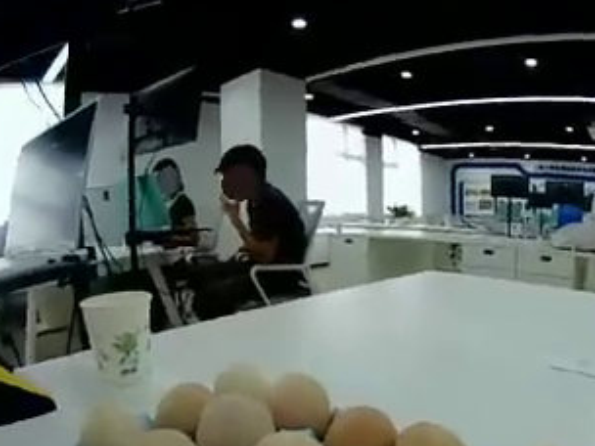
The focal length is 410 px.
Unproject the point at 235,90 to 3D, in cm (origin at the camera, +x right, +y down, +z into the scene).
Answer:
(-69.9, -155.6, 459.7)

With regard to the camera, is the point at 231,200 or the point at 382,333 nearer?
the point at 382,333

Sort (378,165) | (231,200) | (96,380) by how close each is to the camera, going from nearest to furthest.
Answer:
(96,380), (231,200), (378,165)

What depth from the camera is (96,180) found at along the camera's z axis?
4.253 m

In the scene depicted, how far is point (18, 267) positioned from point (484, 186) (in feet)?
20.184

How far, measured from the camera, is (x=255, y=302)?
2021 mm

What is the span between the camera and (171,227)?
5.461ft

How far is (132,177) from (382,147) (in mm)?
4715

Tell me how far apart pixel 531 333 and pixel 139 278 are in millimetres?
1849

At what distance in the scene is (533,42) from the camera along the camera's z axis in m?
3.413

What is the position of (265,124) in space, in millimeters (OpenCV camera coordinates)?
(-345, -1083, 4395)

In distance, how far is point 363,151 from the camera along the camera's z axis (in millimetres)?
5952

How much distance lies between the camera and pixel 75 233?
0.523 meters

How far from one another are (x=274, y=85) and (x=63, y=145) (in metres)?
4.138

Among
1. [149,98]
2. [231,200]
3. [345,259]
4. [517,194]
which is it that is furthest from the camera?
[517,194]

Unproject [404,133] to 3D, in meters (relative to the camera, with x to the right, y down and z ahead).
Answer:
(1.558, -1.385, 5.983)

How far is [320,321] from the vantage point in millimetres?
574

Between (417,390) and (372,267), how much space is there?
2945mm

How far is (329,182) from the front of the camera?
19.196 ft

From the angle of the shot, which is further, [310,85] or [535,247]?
[310,85]

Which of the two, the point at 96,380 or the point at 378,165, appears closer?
the point at 96,380

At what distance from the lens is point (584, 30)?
2844 millimetres

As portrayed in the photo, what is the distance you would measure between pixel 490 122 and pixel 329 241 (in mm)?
4114
